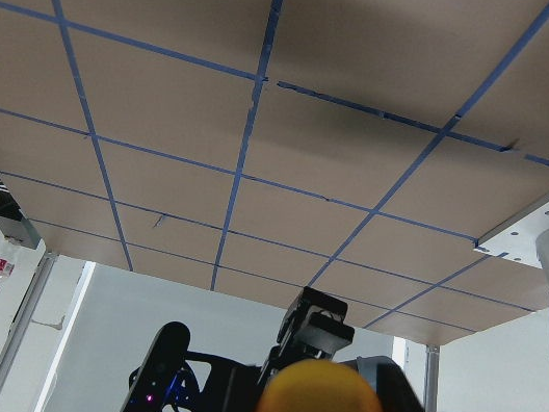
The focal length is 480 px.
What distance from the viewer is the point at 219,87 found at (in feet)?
2.04

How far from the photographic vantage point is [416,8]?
1.527 feet

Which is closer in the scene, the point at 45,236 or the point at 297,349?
the point at 297,349

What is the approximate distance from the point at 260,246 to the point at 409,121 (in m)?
0.54

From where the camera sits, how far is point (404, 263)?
3.260 feet

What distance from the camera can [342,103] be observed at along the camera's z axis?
1.979ft

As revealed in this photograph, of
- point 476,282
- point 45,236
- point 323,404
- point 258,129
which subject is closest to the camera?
point 323,404

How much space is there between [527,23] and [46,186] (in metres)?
0.90

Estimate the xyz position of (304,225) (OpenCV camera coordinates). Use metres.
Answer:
(0.057, 0.037, 0.926)

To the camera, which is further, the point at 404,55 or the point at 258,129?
the point at 258,129

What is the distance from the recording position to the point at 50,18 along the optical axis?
0.57m

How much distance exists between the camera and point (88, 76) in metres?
0.65

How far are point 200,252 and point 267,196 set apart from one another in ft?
1.25

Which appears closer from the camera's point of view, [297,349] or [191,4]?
[297,349]

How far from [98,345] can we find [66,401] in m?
0.28

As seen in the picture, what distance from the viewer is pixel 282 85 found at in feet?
1.96

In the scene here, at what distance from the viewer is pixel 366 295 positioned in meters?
1.22

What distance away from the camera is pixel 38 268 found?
137.1 centimetres

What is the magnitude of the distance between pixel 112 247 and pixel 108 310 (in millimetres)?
1229

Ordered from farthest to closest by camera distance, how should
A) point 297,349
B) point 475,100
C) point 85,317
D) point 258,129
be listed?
point 85,317 → point 258,129 → point 475,100 → point 297,349

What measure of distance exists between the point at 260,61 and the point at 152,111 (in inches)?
8.18

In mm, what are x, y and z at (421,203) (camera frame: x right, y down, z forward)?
(236, -4, 773)

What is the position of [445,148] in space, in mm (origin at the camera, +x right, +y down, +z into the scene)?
(226, -76, 640)
